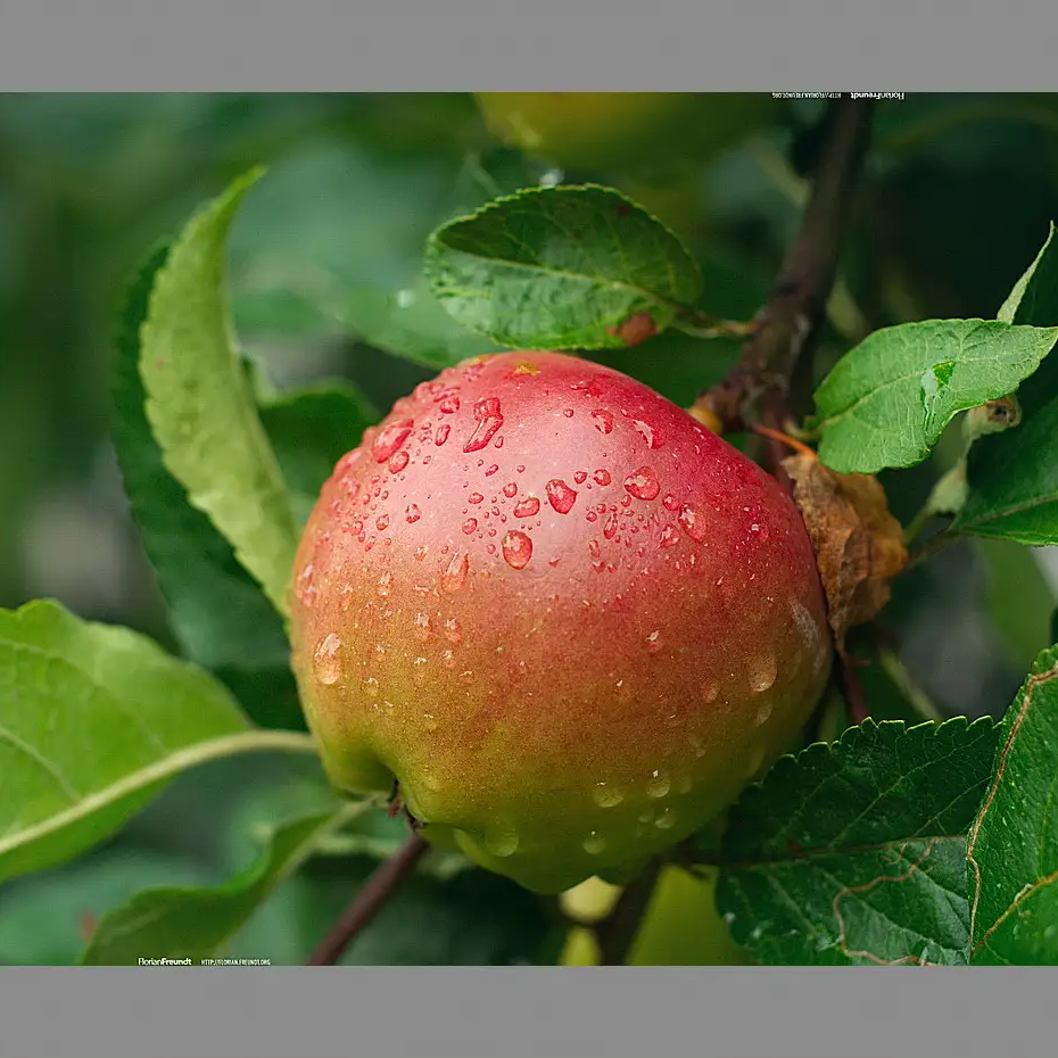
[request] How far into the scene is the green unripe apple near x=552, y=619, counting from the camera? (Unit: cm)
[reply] The green unripe apple near x=552, y=619 has a depth from the camera of 26.0 cm.
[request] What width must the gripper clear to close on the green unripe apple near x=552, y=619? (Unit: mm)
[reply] Measured across, the green unripe apple near x=552, y=619 comes to 65 mm.
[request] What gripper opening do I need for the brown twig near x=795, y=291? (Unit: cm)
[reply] Measured across, the brown twig near x=795, y=291 comes to 0.8 cm.
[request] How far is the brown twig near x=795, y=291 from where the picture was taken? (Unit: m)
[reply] Seen from the camera, the brown twig near x=795, y=291 lies at a depth of 0.323 m.
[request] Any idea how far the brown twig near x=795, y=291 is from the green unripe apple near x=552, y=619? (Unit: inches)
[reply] Going straight from the brown twig near x=795, y=291 to the green unripe apple near x=552, y=619 covers 3.4 in.
